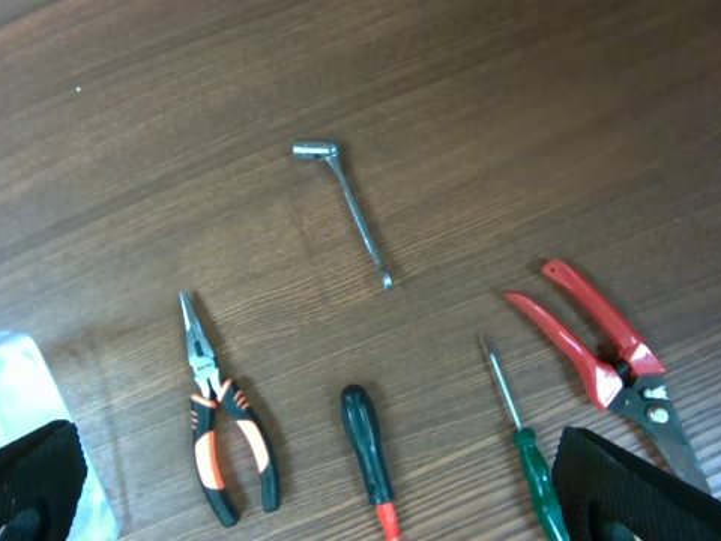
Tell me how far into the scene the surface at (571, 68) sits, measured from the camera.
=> In this image, the depth of the surface at (571, 68) is roughly 40.3 centimeters.
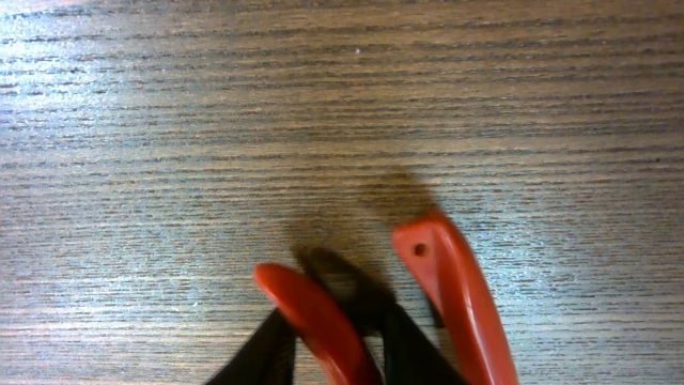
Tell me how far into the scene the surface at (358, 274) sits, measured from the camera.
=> In this image, the depth of the surface at (358, 274) is roughly 9.1 centimeters.
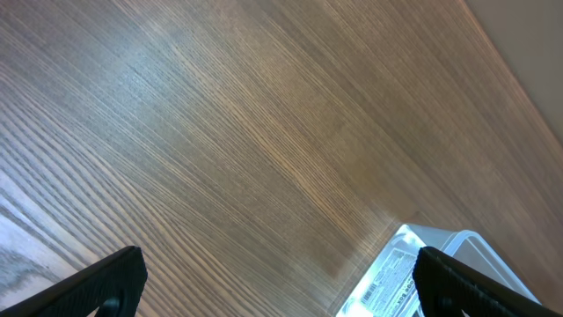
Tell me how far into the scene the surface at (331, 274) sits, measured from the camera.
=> In this image, the depth of the surface at (331, 274) is roughly 35.5 centimeters.
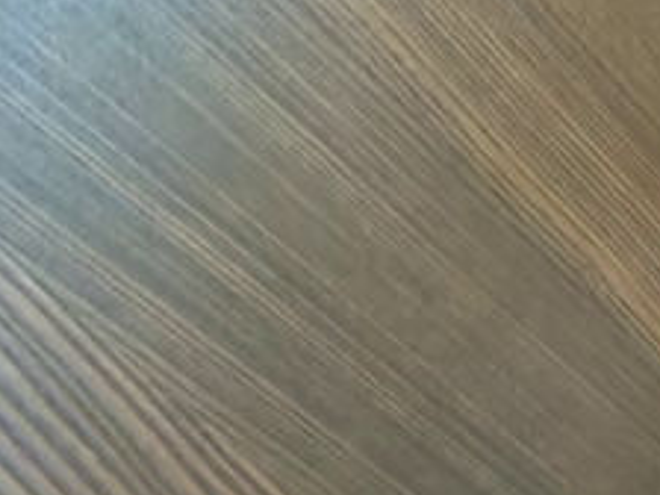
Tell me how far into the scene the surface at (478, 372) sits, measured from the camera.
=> In this image, the depth of the surface at (478, 372) is roughly 32.3 centimeters.
